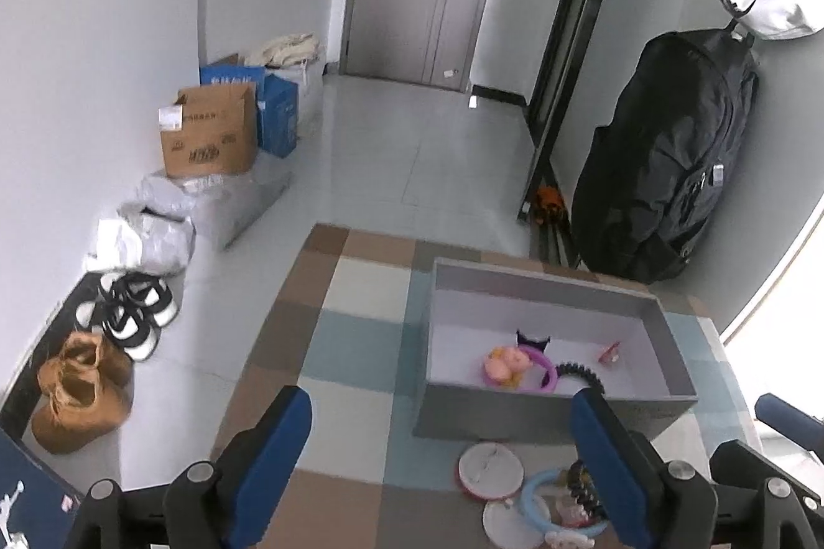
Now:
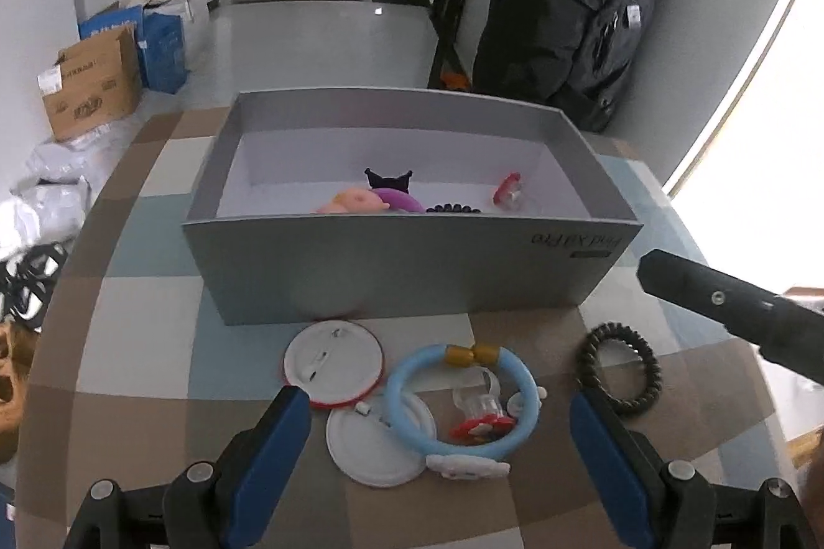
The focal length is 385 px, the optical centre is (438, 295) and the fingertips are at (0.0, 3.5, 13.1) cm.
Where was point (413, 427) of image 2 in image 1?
[538, 516]
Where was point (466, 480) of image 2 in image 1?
out of view
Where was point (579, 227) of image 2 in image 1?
[659, 403]
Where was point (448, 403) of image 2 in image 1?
[558, 504]
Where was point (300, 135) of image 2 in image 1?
[472, 297]
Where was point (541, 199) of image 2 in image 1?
[632, 362]
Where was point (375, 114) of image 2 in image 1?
[528, 292]
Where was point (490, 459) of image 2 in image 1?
[584, 536]
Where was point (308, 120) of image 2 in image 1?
[481, 288]
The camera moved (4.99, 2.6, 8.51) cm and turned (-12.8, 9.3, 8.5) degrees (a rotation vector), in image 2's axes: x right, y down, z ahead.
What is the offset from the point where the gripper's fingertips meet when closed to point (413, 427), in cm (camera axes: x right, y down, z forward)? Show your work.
Same point in image 1: (538, 516)
Lens distortion: too large to triangulate
Depth: about 13.1 cm
Right of the camera: about -0.9 cm
Down from the camera: about 4.7 cm
Offset = (right, down, depth) - fingertips = (-0.9, 4.7, 13.1) - (0.0, 3.5, 13.1) = (-0.9, 1.2, 0.0) cm
Between the fingers? maybe
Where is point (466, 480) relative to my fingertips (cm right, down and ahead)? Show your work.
Same point in image 1: out of view, so can't triangulate
Depth: about 13.6 cm
Right of the camera: about 1.1 cm
Down from the camera: about 7.2 cm
Offset = (right, down, depth) - fingertips = (1.1, 7.2, 13.6) - (0.0, 3.5, 13.1) = (1.1, 3.7, 0.5) cm
Between the fingers? no
